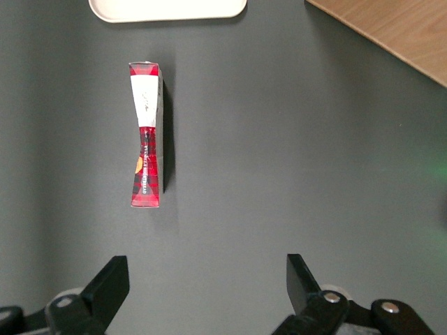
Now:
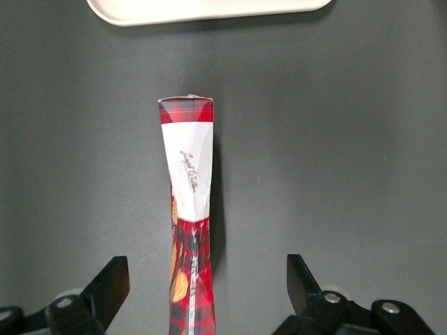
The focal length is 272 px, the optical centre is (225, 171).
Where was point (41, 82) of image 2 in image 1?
[61, 55]
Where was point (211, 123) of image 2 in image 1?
[157, 76]
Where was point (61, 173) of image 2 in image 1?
[72, 113]
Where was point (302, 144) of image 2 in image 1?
[225, 101]
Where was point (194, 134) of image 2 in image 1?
[148, 82]
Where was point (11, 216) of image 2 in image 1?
[40, 138]
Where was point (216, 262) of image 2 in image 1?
[169, 175]
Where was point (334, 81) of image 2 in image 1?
[246, 62]
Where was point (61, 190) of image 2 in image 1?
[71, 123]
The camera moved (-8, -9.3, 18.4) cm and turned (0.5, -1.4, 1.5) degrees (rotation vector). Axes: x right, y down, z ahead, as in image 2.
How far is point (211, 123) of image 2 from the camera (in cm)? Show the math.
In image 1: (157, 76)
Lens distortion: small
With the camera's turn undone = (157, 76) rotated by (-0.5, 1.4, -1.5) degrees = (162, 81)
Shift in x = 162 - 211 = -49 px
Pixels from centre = 162 - 225 = -63 px
Depth = (focal length * move right - pixels from centre * move ahead) / shift = (272 * (-8) - (-63) * 18.4) / (-49) = (-2176 - (-1159.2)) / (-49) = -1016.8 / (-49) = 20.8 cm
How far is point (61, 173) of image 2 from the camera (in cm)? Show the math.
In image 1: (72, 113)
Lens distortion: small
With the camera's turn undone = (72, 113) rotated by (-0.5, 1.4, -1.5) degrees = (79, 120)
Shift in y = 120 - 173 = -53 px
Pixels from centre = 120 - 171 = -51 px
Depth = (focal length * move down - pixels from centre * move ahead) / shift = (272 * (-9.3) - (-51) * 18.4) / (-53) = (-2529.6 - (-938.4)) / (-53) = -1591.2 / (-53) = 30.0 cm
